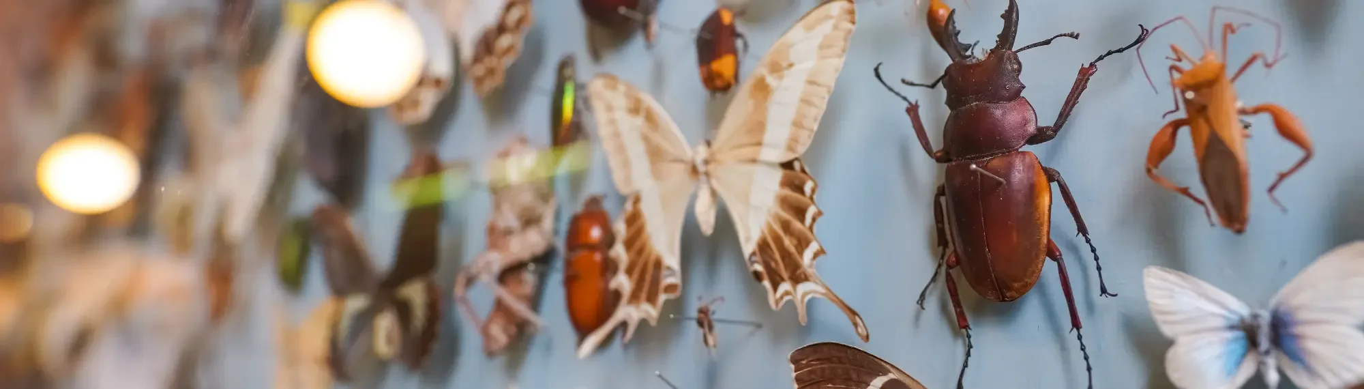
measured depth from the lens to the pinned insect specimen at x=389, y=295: 0.27 m.
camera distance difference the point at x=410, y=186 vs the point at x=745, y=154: 0.06 m.
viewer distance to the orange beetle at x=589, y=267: 0.24 m.
